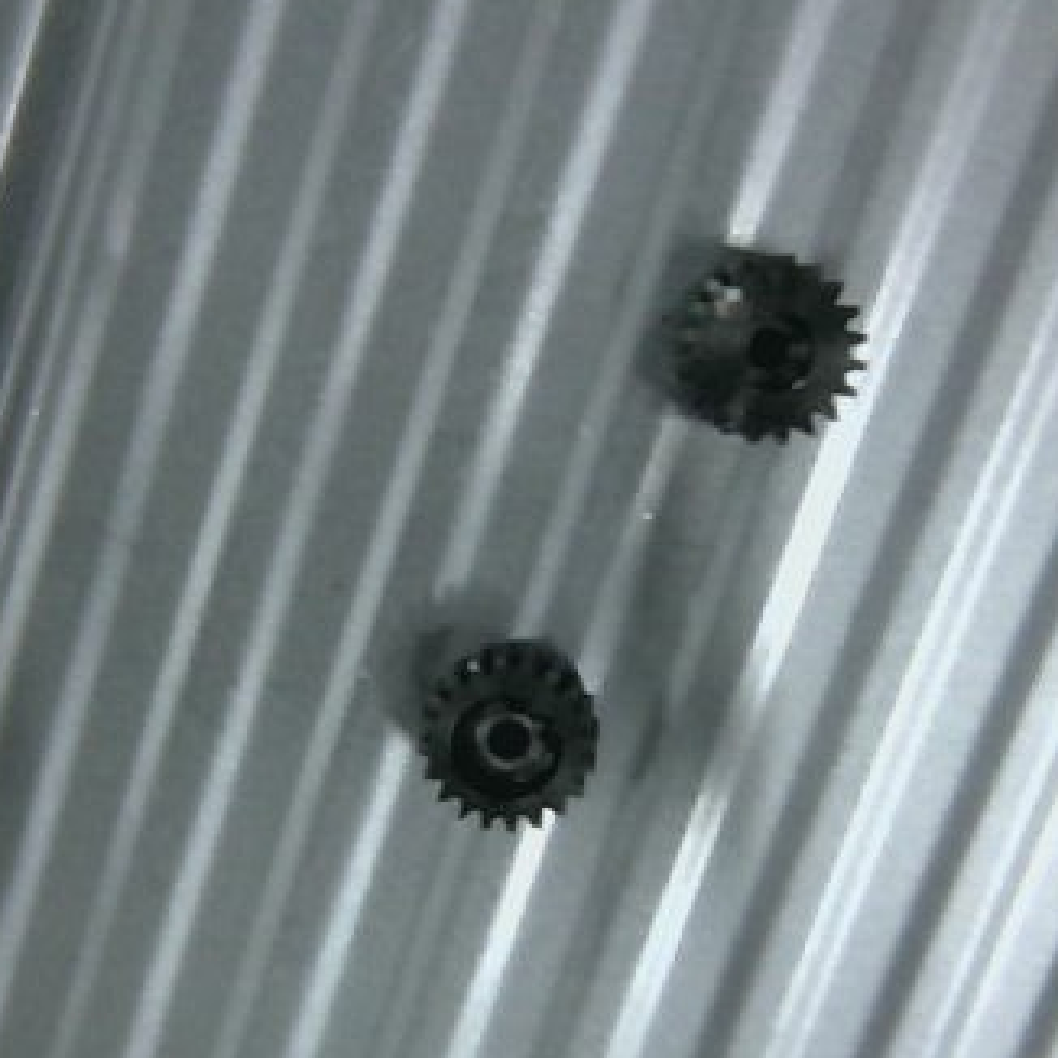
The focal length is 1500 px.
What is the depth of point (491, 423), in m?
0.181
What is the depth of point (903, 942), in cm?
19.5
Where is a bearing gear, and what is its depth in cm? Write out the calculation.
Location: (507, 712)
Edge pixels: (509, 640), (509, 825)
Size in pixels = 825 - 640 = 185 px
Physical size ≈ 2.2 cm
Depth = focal length · physical size / size in pixels = 1500 · 2.2 / 185 = 17.8 cm
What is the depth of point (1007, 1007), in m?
0.197
